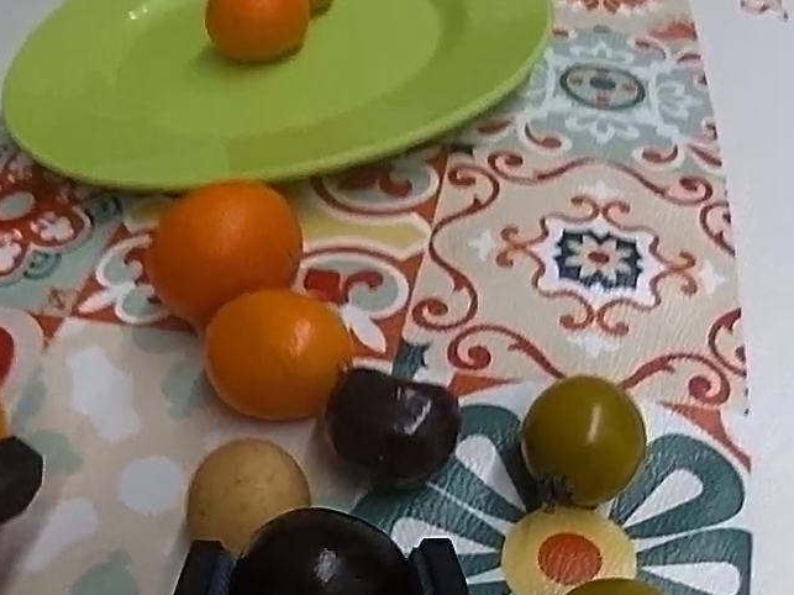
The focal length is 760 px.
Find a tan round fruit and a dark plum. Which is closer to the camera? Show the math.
Tan round fruit: at (248, 493), depth ≈ 14.9 cm
Dark plum: at (320, 594), depth ≈ 11.1 cm
Depths: 11.1 < 14.9
Closer: dark plum
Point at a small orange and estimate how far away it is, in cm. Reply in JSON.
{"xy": [254, 15], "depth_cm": 26.0}
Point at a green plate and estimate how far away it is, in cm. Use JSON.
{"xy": [434, 62], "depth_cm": 25.9}
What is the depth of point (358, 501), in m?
0.169
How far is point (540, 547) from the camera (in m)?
0.155
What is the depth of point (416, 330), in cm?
19.7
